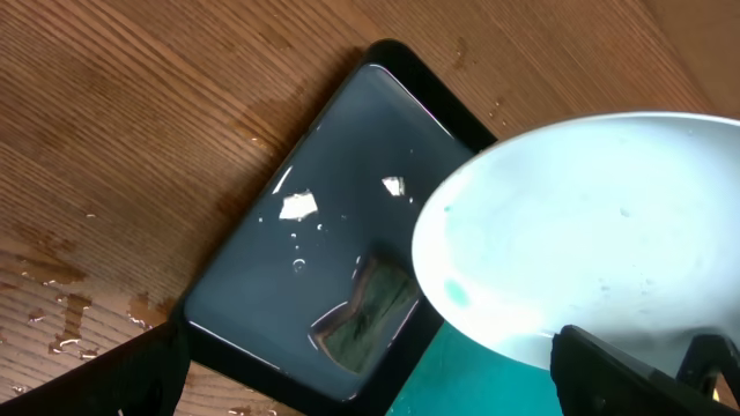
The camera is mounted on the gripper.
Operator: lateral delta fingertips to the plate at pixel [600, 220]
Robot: right 4.2 inches
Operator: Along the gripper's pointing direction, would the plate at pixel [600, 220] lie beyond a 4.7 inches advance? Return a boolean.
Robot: false
